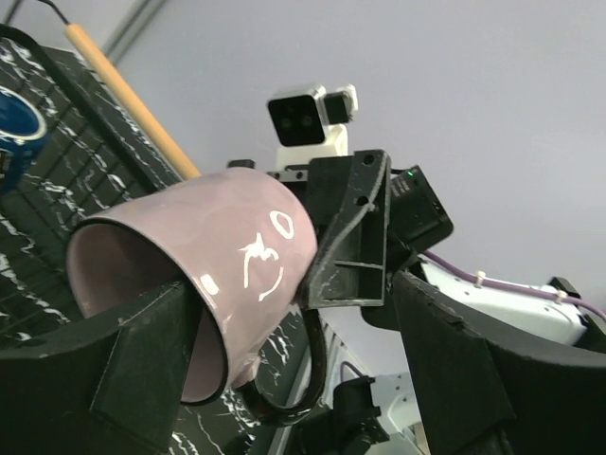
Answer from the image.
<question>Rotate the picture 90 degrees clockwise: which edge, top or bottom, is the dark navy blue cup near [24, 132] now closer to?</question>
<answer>top</answer>
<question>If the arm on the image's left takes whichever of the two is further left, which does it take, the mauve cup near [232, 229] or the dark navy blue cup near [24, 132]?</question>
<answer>the dark navy blue cup</answer>
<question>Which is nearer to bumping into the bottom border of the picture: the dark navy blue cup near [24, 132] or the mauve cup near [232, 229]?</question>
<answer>the mauve cup</answer>
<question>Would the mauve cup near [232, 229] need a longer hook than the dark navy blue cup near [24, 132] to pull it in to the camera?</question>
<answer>no</answer>
